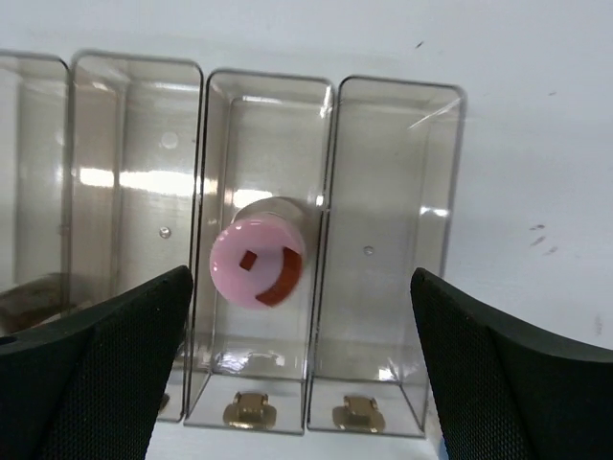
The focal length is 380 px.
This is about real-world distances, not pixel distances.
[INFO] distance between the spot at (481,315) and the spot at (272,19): 266 mm.
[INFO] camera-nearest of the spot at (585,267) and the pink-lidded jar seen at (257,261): The pink-lidded jar seen at (257,261).
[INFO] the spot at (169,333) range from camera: 126 mm.
